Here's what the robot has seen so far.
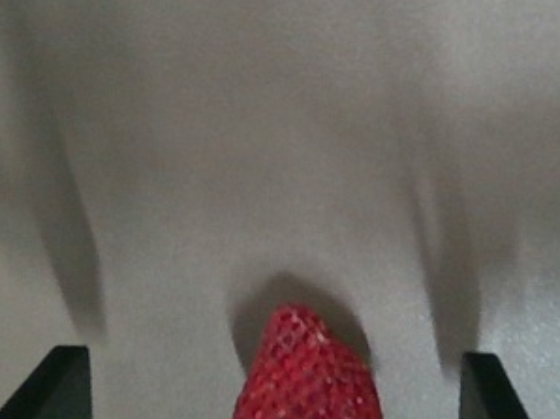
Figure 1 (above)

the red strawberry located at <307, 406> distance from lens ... 14.5 centimetres.
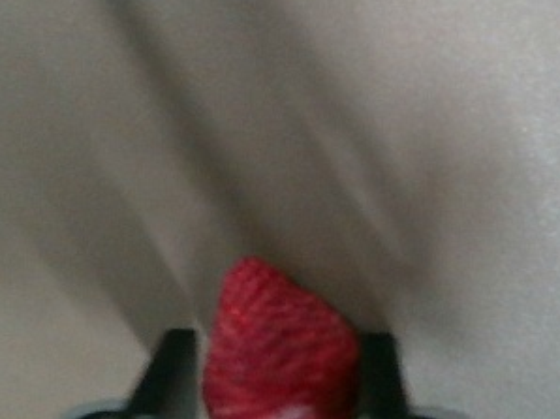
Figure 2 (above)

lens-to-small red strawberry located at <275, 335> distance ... 14.0 centimetres.
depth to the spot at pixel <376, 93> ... 13.8 centimetres.
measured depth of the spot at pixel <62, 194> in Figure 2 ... 15.8 centimetres.
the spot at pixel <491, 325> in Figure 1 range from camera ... 15.5 centimetres.
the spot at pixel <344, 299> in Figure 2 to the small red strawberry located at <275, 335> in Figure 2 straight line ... 2.1 centimetres.
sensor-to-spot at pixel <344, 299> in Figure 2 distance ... 15.5 centimetres.
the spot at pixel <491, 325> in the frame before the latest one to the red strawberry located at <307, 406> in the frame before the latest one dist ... 4.3 centimetres.
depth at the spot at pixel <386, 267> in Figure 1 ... 15.5 centimetres.
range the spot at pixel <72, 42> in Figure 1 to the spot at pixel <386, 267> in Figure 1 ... 8.0 centimetres.
